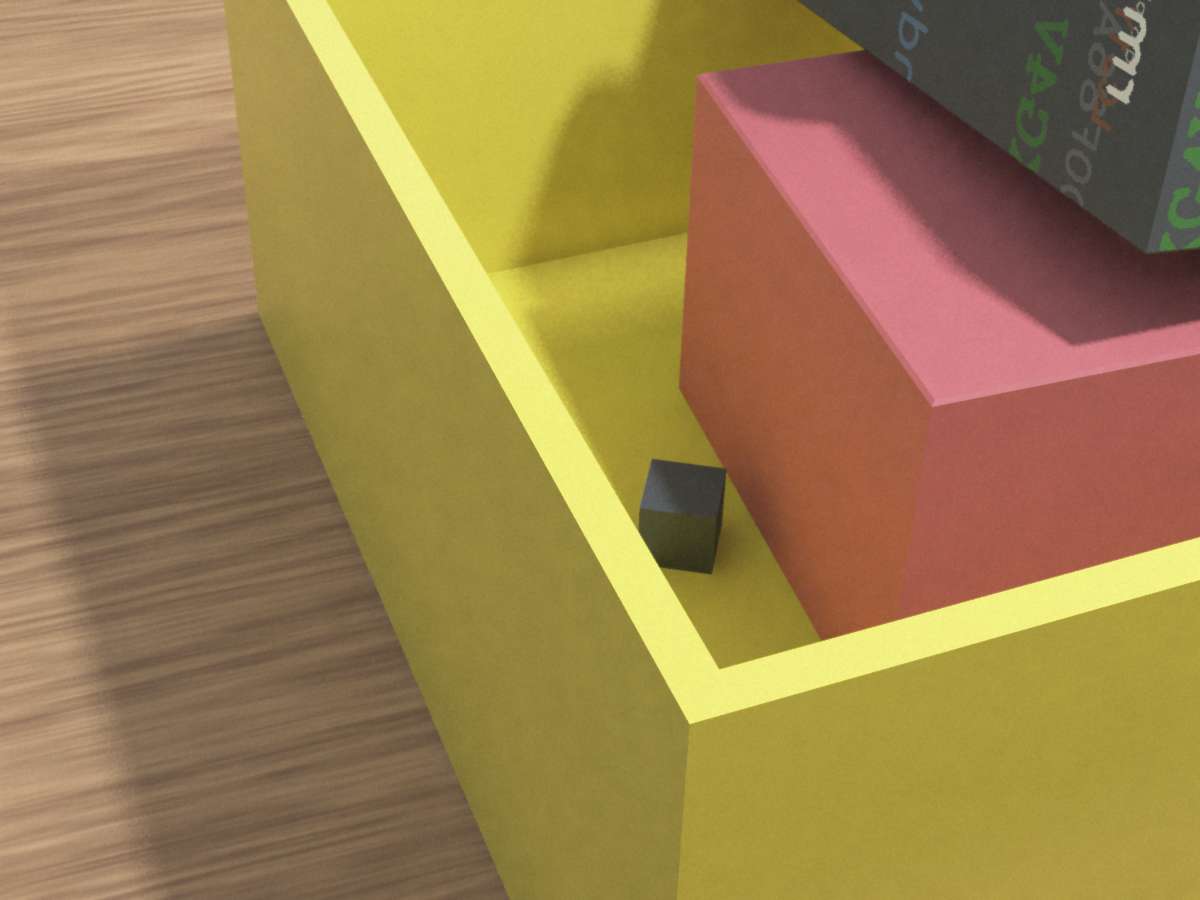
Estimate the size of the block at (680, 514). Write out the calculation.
Real span ≈ 2.3 cm
Opposite edges: (673, 568), (687, 463)
Span in the image = √((687 - 673)² + (568 - 463)²) = 106 px
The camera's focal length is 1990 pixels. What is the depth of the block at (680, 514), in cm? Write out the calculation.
Distance from the camera = focal length × real span / span in the image = 1990 × 2.3 / 106 = 43.2 cm
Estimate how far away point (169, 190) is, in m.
0.542
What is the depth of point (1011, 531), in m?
0.363
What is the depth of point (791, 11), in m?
0.493
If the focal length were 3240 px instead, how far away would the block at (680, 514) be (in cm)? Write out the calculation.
Distance from the camera = focal length × real span / span in the image = 3240 × 2.3 / 106 = 70.3 cm
